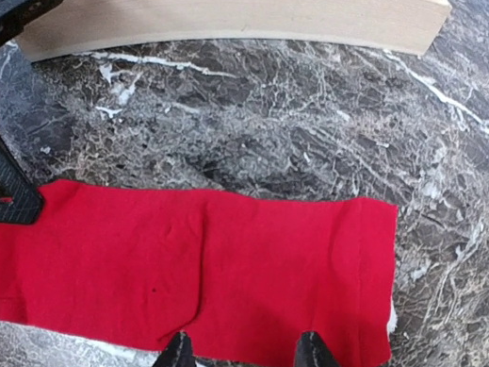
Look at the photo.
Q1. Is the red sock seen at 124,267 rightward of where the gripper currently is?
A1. no

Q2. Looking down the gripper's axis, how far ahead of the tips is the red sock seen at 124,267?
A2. 2.2 inches

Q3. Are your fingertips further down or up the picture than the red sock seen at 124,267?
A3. down

